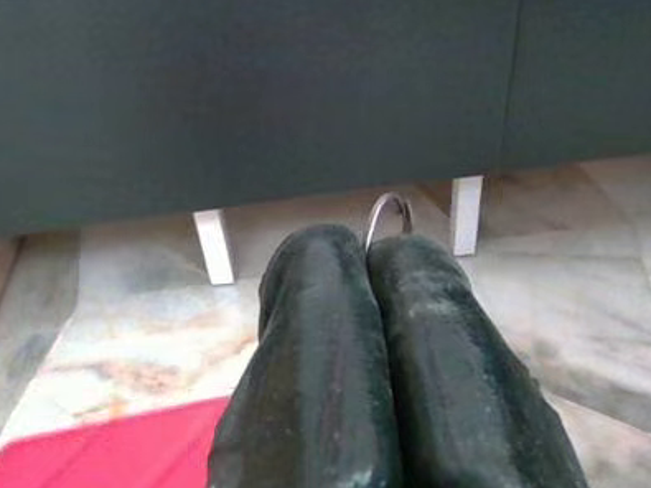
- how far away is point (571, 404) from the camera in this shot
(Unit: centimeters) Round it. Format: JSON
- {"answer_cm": 86}
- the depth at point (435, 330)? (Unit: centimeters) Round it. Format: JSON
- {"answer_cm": 7}
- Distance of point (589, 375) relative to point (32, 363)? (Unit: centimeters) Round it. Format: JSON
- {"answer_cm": 81}
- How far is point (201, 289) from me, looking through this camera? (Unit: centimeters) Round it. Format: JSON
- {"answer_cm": 109}
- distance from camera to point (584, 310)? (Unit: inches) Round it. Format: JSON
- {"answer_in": 39}
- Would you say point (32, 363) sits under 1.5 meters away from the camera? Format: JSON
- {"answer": true}
